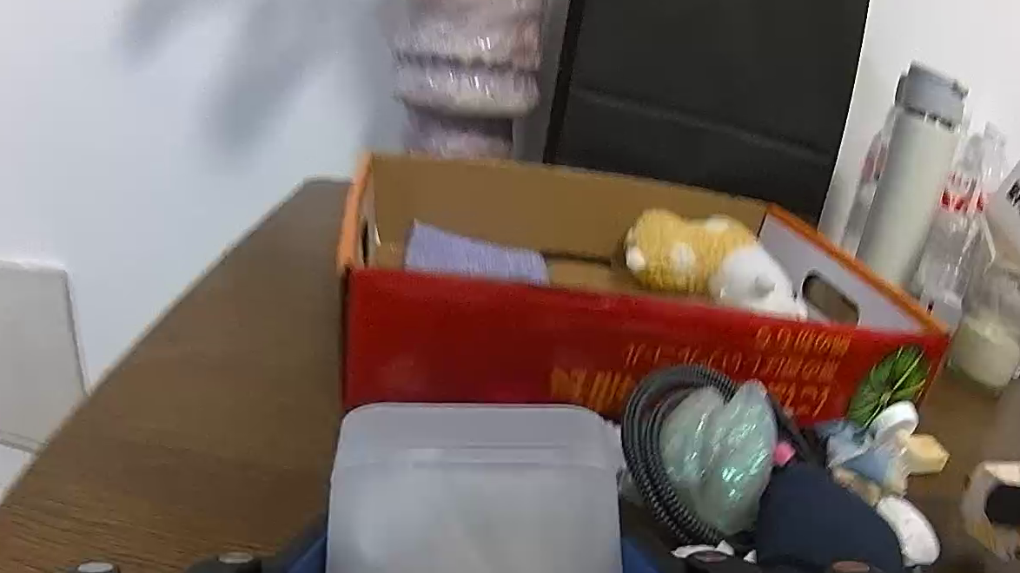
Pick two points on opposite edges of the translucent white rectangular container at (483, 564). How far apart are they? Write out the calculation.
Real size ≈ 5.7 cm
Opposite edges: (327, 562), (620, 566)
Size in pixels = sqrt((620 - 327)^2 + (566 - 562)^2) = 293 px
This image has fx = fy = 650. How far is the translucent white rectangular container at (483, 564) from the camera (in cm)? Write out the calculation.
Depth = focal length * real size / size in pixels = 650 * 5.7 / 293 = 12.6 cm
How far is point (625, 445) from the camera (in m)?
0.236
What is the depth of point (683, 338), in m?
0.268
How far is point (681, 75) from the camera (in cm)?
48.4
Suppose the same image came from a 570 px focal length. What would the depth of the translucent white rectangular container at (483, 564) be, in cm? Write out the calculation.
Depth = focal length * real size / size in pixels = 570 * 5.7 / 293 = 11.1 cm
